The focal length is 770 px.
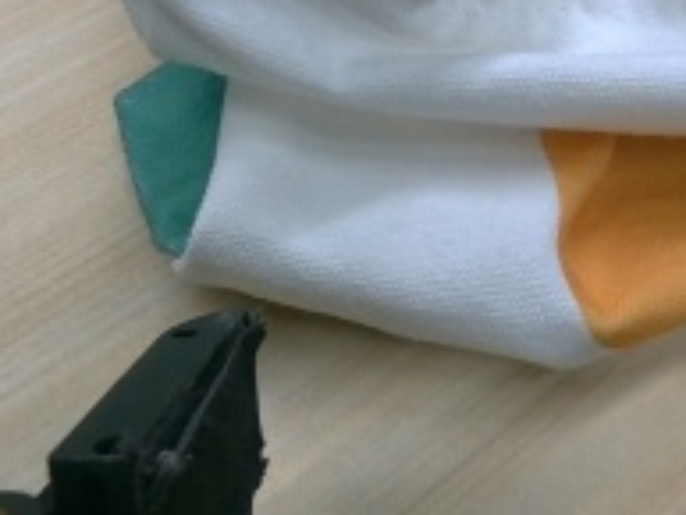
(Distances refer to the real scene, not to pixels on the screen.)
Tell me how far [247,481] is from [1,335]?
0.068m

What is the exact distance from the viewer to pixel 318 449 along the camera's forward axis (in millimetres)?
131

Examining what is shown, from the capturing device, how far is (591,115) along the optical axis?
12.3 cm

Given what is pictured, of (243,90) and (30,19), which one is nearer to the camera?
(243,90)

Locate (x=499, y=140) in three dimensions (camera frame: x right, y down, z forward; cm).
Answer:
(2.7, -2.0, 13.1)

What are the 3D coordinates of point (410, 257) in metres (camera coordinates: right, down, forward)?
(0.011, 0.000, 0.121)

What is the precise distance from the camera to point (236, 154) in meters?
0.127

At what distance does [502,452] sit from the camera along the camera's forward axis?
0.130 m

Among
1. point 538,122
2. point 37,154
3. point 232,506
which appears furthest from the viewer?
point 37,154

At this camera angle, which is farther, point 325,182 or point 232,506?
point 325,182

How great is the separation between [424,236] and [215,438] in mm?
52

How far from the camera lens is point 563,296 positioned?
12.2 centimetres

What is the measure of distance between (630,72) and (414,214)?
4.1 centimetres

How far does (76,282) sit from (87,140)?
0.106 ft

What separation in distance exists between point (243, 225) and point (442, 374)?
0.045 meters

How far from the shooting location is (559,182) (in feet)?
0.423

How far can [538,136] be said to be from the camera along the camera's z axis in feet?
0.433

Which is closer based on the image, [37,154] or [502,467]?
[502,467]

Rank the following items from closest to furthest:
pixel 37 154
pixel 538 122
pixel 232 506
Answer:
1. pixel 232 506
2. pixel 538 122
3. pixel 37 154

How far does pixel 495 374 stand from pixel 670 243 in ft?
0.131

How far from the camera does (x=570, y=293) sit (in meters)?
0.122

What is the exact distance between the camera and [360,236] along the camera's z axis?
0.401ft

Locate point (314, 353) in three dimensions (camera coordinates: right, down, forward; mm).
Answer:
(-5, 17, 140)
